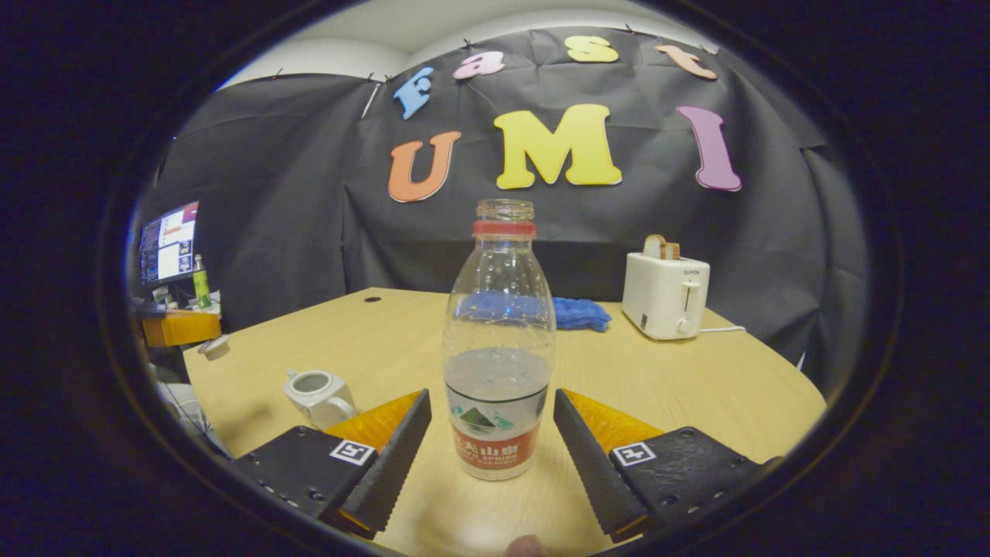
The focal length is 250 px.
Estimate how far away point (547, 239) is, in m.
0.631
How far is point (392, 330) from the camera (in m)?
0.485
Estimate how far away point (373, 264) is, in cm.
97.1
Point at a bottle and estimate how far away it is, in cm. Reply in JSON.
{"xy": [500, 326], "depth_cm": 11.0}
